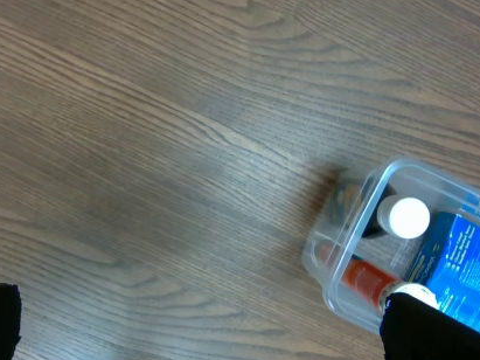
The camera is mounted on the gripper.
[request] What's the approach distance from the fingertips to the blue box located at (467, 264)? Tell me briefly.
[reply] Around 21.1 cm forward.
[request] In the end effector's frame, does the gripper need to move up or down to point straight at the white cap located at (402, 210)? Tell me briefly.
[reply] Move down.
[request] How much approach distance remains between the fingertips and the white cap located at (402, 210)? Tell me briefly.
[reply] Roughly 15.7 cm.
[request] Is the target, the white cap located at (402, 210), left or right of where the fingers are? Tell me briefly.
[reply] The white cap located at (402, 210)? right.
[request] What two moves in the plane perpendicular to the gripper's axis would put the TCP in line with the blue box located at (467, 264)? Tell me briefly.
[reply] Go 25.3 cm right and 16.4 cm down.
